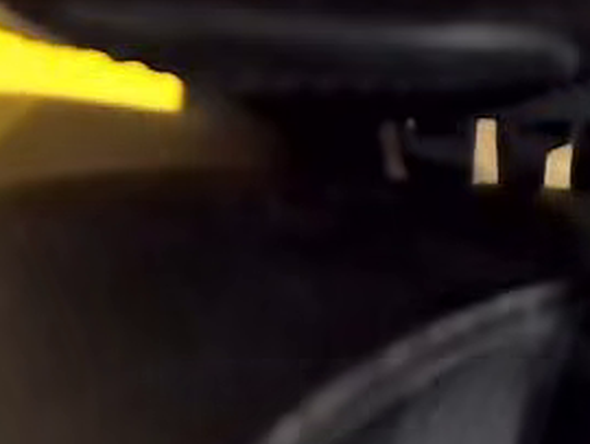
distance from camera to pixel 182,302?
About 0.065 m.
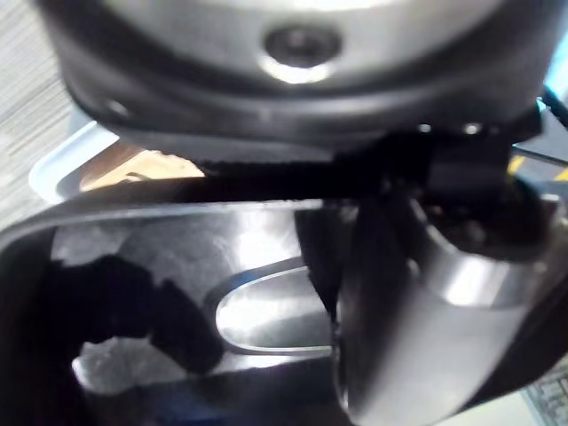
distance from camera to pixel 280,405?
About 0.253 m.
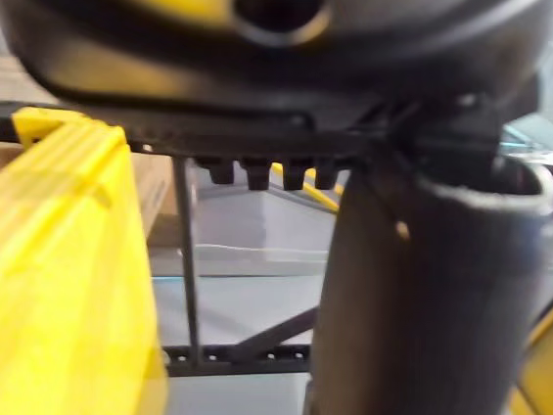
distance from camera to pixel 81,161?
About 0.215 m.
